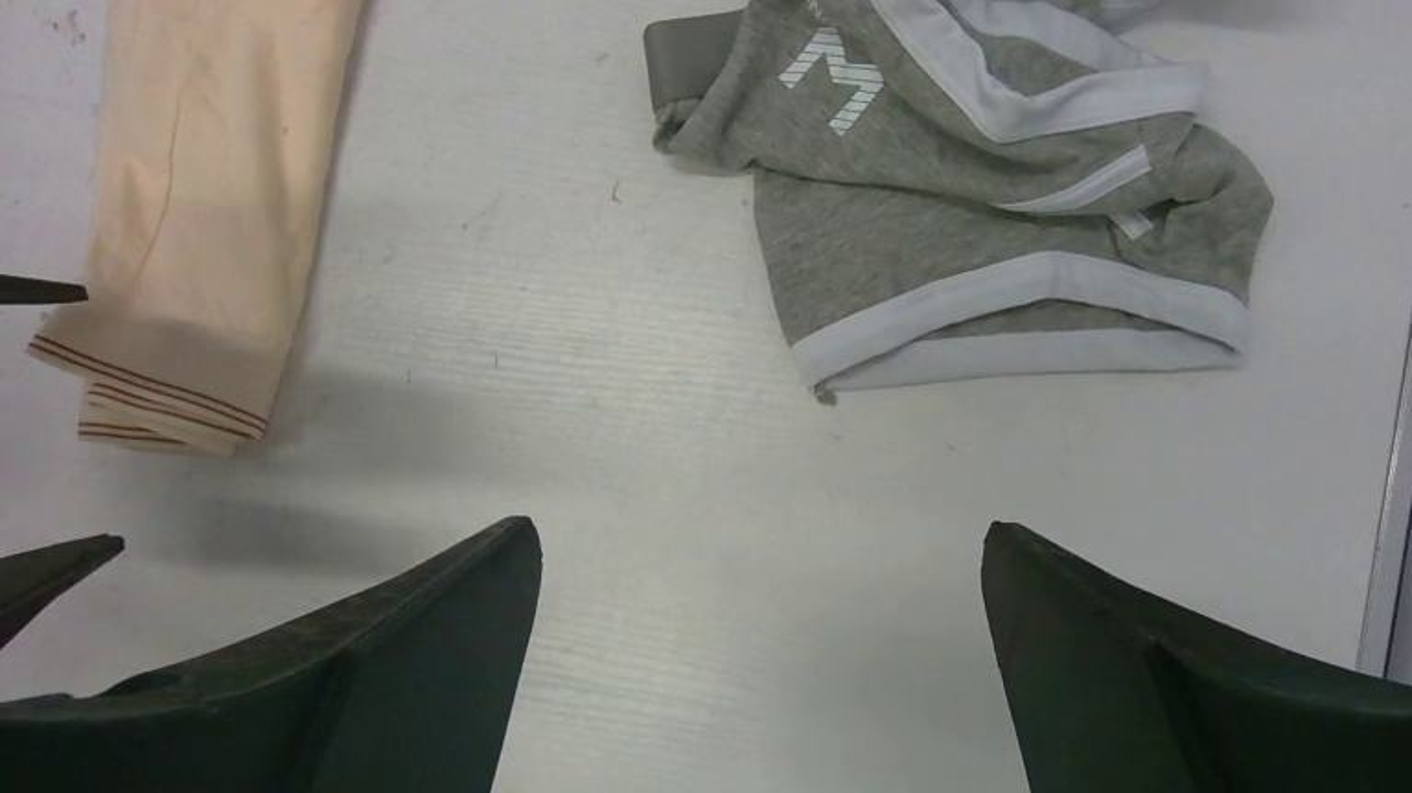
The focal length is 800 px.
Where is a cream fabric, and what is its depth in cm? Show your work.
Pixel: (225, 72)
Endpoints: (95, 189), (314, 241)
Apparent size = sqrt((314 - 95)**2 + (241 - 189)**2) = 225 px
Actual size ~ 9.7 cm
Depth = focal length * actual size / apparent size = 800 * 9.7 / 225 = 34.5 cm
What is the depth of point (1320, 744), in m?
0.059
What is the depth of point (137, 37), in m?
0.344
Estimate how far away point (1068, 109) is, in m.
0.283
